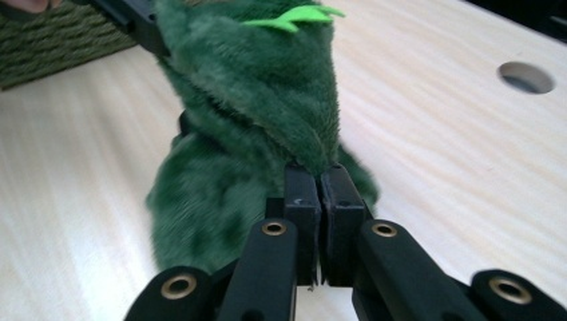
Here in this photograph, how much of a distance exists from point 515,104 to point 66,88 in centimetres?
43.3

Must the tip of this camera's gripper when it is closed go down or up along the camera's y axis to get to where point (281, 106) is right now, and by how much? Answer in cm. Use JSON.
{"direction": "up", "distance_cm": 2.5}

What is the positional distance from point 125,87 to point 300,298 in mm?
256

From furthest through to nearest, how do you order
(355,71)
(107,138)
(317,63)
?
(355,71) → (107,138) → (317,63)

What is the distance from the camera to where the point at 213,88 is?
106 millimetres

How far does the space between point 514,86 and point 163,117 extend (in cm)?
33.8

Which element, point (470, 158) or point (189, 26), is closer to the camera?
point (189, 26)

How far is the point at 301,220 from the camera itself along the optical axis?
0.249 ft

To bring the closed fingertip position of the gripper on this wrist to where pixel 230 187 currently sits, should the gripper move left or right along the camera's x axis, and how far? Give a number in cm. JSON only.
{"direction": "left", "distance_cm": 3.7}

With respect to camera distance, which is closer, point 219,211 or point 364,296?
point 364,296

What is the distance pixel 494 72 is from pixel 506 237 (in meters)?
0.18

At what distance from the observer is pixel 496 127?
25.0 centimetres

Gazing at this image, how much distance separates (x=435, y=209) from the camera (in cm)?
20.7

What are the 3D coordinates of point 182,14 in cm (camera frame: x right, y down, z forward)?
(-3.8, -5.6, 11.0)

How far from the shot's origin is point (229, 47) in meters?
0.11

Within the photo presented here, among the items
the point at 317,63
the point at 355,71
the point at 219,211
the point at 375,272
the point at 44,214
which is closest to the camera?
the point at 375,272

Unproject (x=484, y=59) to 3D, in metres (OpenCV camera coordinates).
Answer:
(0.212, -0.106, 0.304)

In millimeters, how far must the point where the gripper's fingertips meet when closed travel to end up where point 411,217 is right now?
127

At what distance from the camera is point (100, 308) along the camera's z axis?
0.573ft

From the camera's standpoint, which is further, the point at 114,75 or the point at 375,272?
the point at 114,75

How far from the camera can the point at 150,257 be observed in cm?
19.1

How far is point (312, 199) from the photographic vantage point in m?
0.08

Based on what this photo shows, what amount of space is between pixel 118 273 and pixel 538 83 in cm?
40.5

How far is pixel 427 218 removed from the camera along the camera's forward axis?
20.3 centimetres

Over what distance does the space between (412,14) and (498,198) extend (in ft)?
0.84

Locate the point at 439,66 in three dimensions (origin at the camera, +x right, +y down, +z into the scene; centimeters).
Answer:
(16.2, -9.7, 29.9)

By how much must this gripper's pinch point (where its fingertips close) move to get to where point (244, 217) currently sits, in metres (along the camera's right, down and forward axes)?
(-0.029, 0.022, 0.036)
